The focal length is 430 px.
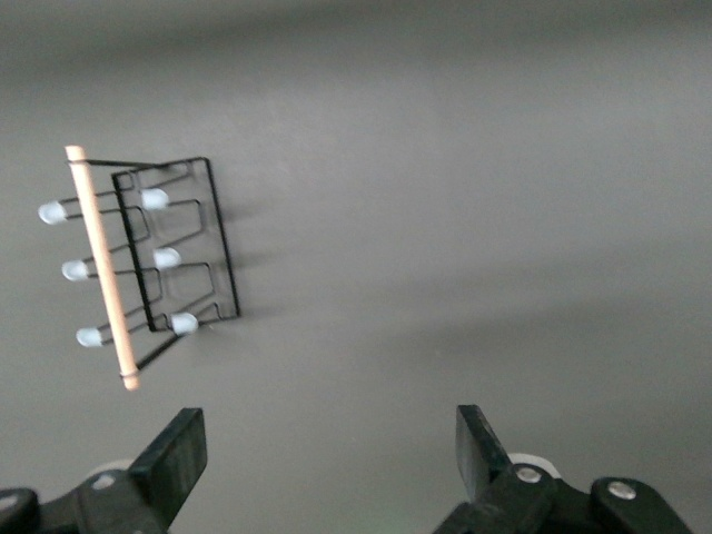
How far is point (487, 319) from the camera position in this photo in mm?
612

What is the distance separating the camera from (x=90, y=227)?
0.383 meters

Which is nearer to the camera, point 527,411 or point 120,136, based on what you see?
point 120,136

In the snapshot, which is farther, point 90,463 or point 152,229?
point 90,463

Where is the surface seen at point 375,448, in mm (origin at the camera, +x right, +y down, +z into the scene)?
(24, 268, 651)

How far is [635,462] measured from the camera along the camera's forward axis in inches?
25.34

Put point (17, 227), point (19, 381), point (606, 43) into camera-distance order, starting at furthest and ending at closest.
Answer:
1. point (19, 381)
2. point (17, 227)
3. point (606, 43)

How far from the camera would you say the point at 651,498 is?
0.094 meters

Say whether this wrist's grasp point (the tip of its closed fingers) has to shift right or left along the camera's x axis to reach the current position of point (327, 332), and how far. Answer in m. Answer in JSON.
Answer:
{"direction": "left", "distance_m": 0.035}

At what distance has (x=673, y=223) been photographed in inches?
22.89

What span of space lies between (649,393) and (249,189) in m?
0.643

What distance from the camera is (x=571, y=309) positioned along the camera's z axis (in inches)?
23.88

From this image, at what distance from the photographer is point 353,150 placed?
0.575m

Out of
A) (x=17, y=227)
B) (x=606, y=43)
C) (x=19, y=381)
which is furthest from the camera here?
(x=19, y=381)

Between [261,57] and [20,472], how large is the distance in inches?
28.68

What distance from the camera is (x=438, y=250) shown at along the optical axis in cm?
59.6

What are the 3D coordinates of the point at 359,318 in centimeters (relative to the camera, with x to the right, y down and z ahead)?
(0.1, 6.7, 61.6)

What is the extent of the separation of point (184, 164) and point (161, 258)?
0.604ft

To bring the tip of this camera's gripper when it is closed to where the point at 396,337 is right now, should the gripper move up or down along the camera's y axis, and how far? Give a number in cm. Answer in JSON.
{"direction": "down", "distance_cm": 3.2}

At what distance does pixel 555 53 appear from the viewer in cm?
54.8

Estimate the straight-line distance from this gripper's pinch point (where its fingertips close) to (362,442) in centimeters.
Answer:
52.4

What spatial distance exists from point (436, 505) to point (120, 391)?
514mm

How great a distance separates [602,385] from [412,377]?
278mm

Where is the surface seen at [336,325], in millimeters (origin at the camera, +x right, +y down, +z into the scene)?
(-33, 77, 619)

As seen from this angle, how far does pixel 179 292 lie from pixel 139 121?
0.237m

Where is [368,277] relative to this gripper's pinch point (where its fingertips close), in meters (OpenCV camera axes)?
(0.023, -0.054, 0.441)
